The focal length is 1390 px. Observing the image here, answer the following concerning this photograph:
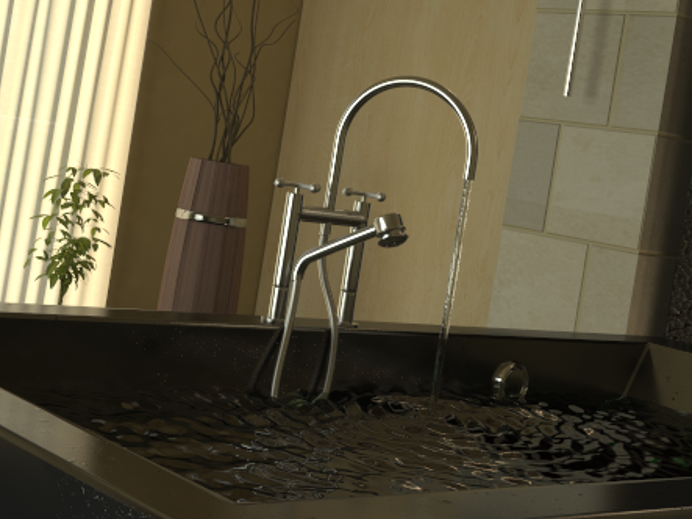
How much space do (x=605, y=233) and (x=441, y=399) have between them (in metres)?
1.30

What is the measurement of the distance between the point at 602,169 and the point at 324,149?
1.50 m

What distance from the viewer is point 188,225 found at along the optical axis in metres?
4.09

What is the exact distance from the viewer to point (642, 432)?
2643 millimetres

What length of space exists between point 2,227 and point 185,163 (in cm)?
78

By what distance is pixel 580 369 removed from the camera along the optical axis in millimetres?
2968

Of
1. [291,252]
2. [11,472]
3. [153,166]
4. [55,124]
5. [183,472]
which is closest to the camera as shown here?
[11,472]

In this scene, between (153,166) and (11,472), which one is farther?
(153,166)

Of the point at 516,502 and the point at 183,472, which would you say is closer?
the point at 516,502

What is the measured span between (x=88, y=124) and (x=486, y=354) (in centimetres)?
224

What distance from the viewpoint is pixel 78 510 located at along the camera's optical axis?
1.20 m

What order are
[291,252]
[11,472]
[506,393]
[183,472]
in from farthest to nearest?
[506,393], [291,252], [183,472], [11,472]

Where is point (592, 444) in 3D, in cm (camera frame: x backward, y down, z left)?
(-240, 31, -41)

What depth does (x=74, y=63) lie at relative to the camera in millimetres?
4517

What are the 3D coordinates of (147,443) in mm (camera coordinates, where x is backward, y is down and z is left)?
(-1849, 244, 264)

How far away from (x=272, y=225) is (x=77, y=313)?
3.10 metres

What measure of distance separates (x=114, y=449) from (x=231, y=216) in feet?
9.22

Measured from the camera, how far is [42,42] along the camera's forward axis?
4411 millimetres

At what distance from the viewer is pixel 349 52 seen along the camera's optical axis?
16.3 feet

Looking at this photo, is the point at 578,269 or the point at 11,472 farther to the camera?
the point at 578,269

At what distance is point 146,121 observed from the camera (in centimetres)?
478

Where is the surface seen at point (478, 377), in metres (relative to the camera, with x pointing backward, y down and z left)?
(-2.75, 0.23, -0.26)

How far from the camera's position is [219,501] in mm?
1191
